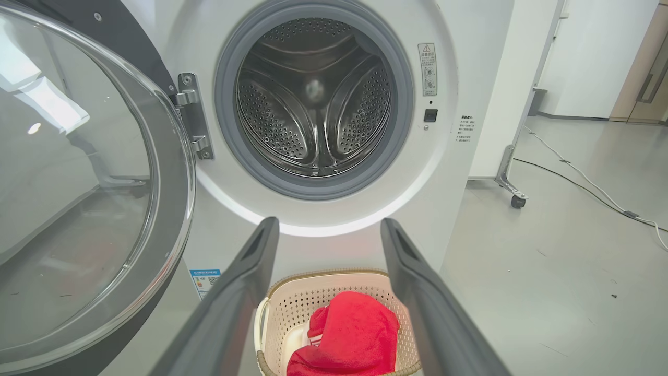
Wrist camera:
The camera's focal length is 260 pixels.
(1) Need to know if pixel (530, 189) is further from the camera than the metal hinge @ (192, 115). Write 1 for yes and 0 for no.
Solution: 1
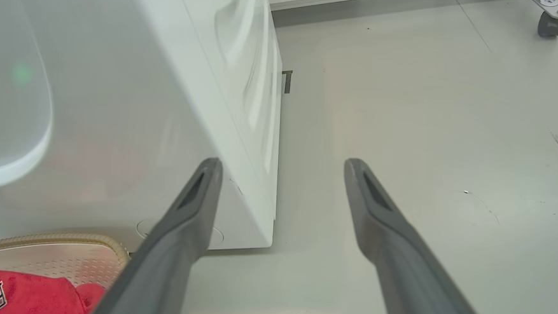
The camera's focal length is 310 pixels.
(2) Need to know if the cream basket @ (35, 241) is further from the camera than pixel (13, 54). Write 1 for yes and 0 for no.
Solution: 1
